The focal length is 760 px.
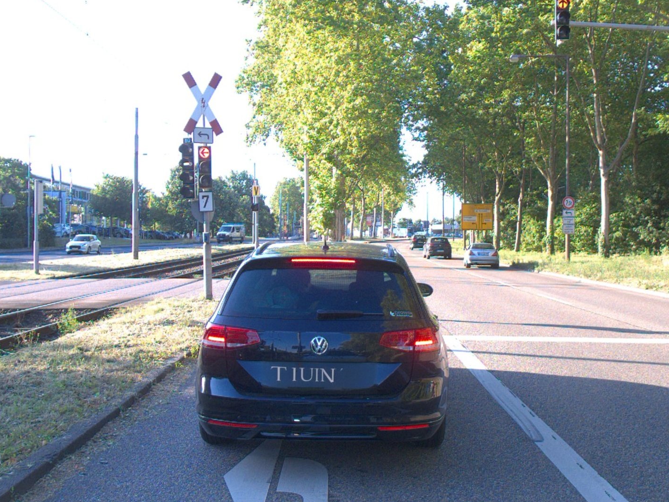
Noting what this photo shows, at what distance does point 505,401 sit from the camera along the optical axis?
7219 mm

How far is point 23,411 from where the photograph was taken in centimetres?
604

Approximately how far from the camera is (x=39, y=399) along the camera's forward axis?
629 centimetres

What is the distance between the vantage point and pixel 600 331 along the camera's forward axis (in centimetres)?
1261

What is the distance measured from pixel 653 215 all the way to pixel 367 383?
2012 inches

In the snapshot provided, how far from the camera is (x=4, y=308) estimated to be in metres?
15.6

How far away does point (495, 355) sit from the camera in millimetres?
9897

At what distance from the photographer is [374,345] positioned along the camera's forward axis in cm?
473

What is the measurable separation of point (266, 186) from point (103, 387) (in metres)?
21.1

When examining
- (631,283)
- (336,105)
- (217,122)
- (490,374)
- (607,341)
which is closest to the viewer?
(490,374)

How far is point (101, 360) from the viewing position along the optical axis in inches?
329

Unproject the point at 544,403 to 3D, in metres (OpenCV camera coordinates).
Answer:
(1.96, 1.35, 7.03)

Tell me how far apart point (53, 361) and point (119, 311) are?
686cm

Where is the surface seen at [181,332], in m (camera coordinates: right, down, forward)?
(-2.14, 1.10, 10.79)

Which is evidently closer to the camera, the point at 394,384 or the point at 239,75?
the point at 394,384

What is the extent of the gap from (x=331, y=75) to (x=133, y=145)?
1386 centimetres

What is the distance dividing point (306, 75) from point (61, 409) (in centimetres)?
3230

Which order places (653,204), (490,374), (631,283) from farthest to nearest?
(653,204), (631,283), (490,374)

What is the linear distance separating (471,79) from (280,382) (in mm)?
45158

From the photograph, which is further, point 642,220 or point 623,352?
point 642,220

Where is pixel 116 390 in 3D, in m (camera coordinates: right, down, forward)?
(-1.98, 1.20, 7.00)

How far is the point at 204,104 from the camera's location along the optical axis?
50.6ft

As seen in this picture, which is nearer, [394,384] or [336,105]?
[394,384]
